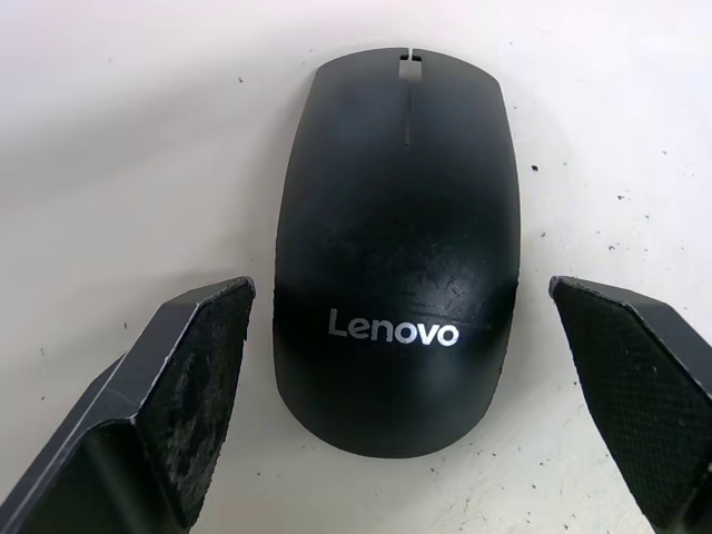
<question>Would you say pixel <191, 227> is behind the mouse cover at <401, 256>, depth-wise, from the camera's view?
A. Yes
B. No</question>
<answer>A</answer>
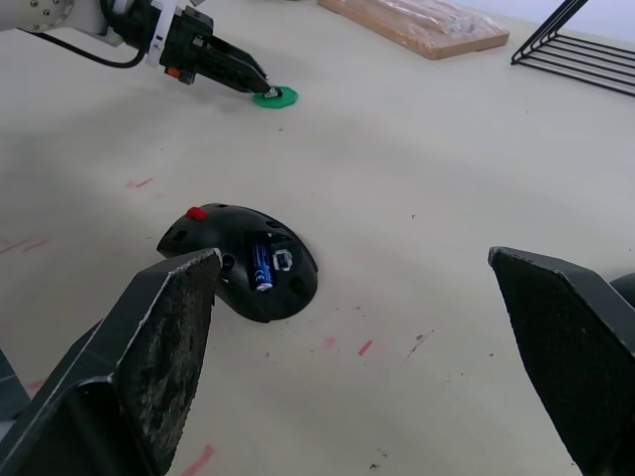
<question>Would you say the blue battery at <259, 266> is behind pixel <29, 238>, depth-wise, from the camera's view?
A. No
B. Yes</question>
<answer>A</answer>
